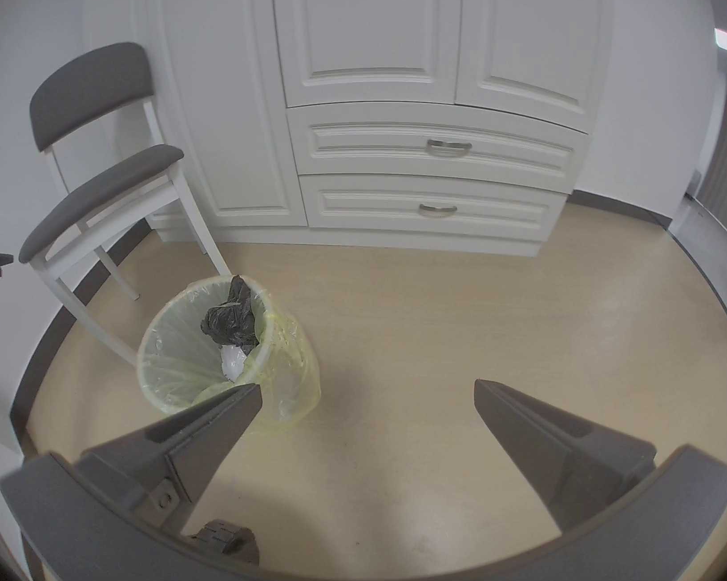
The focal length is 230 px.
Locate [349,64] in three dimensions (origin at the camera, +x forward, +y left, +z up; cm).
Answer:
(36.1, 3.2, 48.6)

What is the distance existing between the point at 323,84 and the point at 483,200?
1.681ft

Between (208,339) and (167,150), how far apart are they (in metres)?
0.37

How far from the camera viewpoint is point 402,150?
0.50 m

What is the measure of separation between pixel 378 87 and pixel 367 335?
57.5 cm

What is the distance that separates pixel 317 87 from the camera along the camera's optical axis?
1.328ft

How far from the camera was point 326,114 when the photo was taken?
1.477 ft

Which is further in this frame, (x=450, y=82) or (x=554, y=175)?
(x=554, y=175)

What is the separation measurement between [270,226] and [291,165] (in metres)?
0.25

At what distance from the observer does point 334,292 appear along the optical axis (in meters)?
0.64

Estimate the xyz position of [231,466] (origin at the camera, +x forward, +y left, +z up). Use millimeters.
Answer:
(354, 256, -351)

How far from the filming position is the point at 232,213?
705 mm

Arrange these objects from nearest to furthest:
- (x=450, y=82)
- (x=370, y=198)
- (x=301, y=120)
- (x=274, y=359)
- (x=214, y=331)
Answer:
(x=274, y=359) → (x=214, y=331) → (x=450, y=82) → (x=301, y=120) → (x=370, y=198)

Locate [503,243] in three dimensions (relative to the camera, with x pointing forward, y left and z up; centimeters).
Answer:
(67.9, -46.5, 14.8)

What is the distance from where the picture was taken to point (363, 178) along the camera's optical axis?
57.6 centimetres

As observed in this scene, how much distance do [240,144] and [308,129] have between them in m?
0.21

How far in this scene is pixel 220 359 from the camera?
1.246ft

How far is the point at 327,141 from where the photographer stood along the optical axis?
0.50m

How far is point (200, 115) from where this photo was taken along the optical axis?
448 mm

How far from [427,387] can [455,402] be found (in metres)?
0.07

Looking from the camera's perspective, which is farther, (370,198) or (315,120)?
(370,198)

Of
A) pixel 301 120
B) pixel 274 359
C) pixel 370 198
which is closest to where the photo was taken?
pixel 274 359

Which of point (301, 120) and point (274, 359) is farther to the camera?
point (301, 120)
